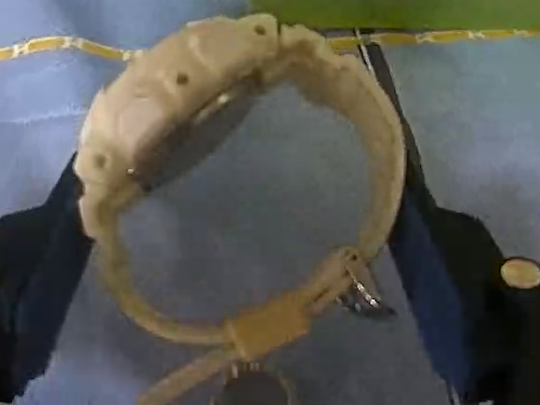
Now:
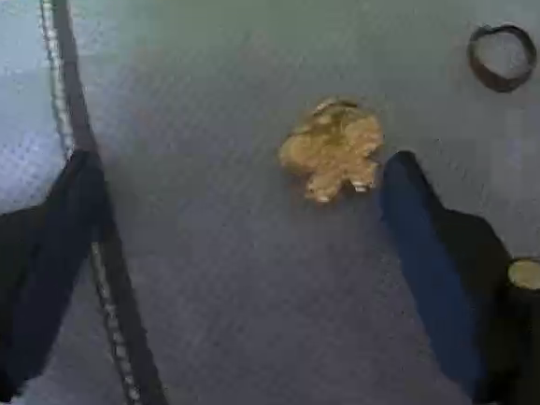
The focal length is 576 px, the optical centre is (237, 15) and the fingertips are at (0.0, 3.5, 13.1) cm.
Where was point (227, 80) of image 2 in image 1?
[507, 142]
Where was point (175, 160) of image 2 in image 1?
[479, 198]
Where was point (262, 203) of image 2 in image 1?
[539, 232]
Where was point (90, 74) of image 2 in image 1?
[416, 128]
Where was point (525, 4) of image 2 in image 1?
out of view
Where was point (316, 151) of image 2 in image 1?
out of view
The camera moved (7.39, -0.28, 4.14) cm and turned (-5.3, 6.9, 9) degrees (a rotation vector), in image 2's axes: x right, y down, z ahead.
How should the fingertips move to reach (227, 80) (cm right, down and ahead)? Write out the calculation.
Same point in image 1: (507, 142)
Lens distortion: too large to triangulate
Estimated depth ~ 13.9 cm
Right of the camera = (x - centre x) * depth / focal length = (227 - 237) * 13.9 / 576 = -0.2 cm
Down from the camera = (y - centre y) * depth / focal length = (80 - 15) * 13.9 / 576 = 1.6 cm
Offset = (right, down, depth) - fingertips = (-0.2, 1.6, 13.9) - (0.0, 3.5, 13.1) = (-0.2, -1.9, 0.8) cm
Would the fingertips close on that exact spot? maybe
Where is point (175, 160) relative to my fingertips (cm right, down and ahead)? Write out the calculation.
Same point in image 1: (479, 198)
Lens distortion: too large to triangulate
Estimated depth ~ 12.7 cm
Right of the camera = (x - centre x) * depth / focal length = (175 - 237) * 12.7 / 576 = -1.4 cm
Down from the camera = (y - centre y) * depth / focal length = (160 - 15) * 12.7 / 576 = 3.2 cm
Offset = (right, down, depth) - fingertips = (-1.4, 3.2, 12.7) - (0.0, 3.5, 13.1) = (-1.4, -0.3, -0.4) cm
Would the fingertips close on that exact spot? yes
